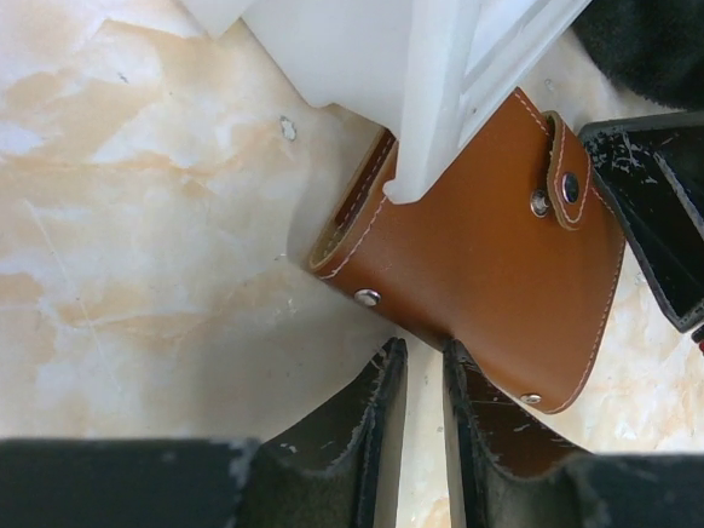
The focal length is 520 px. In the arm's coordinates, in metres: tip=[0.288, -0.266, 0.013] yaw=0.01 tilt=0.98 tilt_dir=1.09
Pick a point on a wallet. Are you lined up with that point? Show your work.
Wallet: pixel (484, 265)
Spot straight below the gripper: (419, 352)
Error right in the image: about 0.015 m
Error up in the image: about 0.025 m
Image right, in the arm's axes = (cos(yaw), sin(yaw)) = (cos(0.01), sin(0.01)) = (1.000, 0.010)
Image up, in the arm's axes = (-sin(yaw), cos(yaw)) = (-0.010, 1.000)
Move = error right * image right + error up * image up = 0.015 * (1.000, 0.010) + 0.025 * (-0.010, 1.000) = (0.015, 0.025) m
Goal = tip + move = (0.288, -0.266) + (0.015, 0.025) = (0.303, -0.241) m
Length of the move = sqrt(0.015^2 + 0.025^2) = 0.029 m
Lined up (within 0.02 m)? 0.029 >= 0.02, so no
